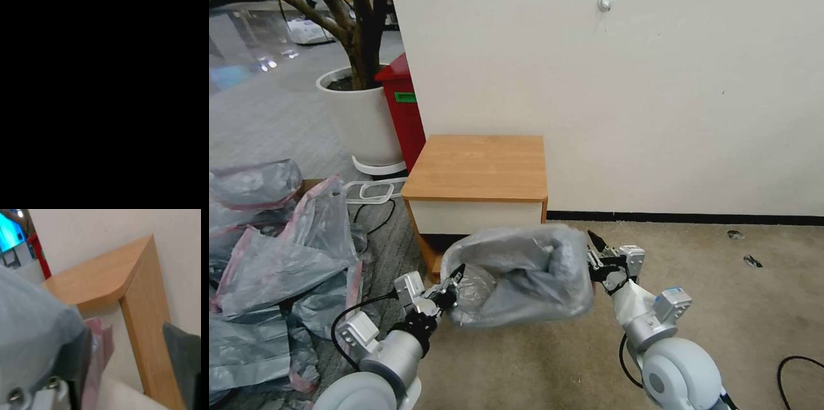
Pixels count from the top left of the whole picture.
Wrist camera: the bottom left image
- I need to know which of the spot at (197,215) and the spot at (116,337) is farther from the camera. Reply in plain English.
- The spot at (197,215), I'd say.
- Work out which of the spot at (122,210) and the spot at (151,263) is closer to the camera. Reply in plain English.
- That's the spot at (151,263).
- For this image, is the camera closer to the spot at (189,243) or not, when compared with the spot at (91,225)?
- yes
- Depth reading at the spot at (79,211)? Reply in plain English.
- The depth is 26.0 inches.
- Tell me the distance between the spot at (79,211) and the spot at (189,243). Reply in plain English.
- Best guess: 14.3 inches.
